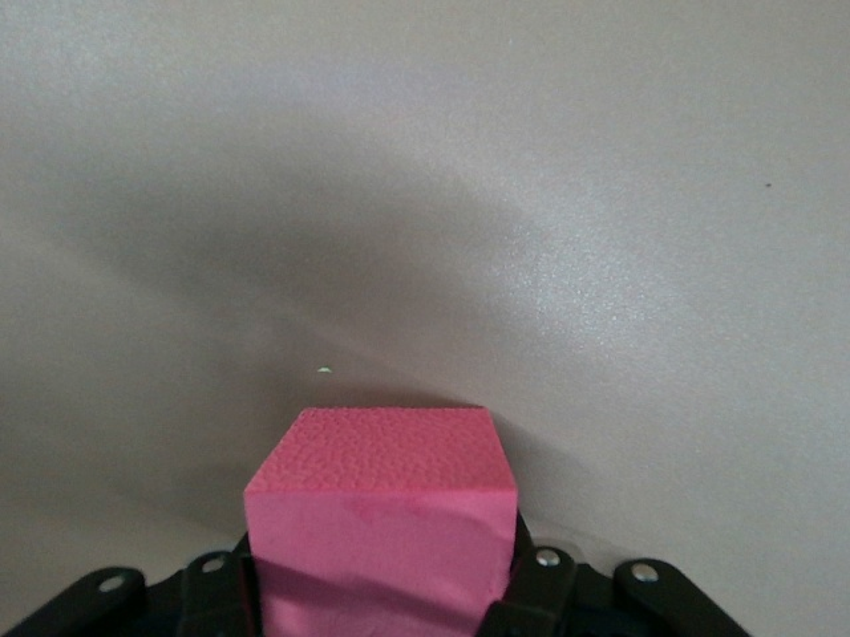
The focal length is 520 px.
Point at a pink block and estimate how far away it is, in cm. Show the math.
Pixel: (381, 510)
Endpoints: (247, 522), (514, 522)
Apparent span = 514 - 247 = 267 px
True span ~ 5.9 cm
Distance = focal length * true span / apparent span = 520 * 5.9 / 267 = 11.5 cm
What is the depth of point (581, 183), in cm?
15.5
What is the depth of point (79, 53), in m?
0.152
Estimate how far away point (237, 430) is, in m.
0.168
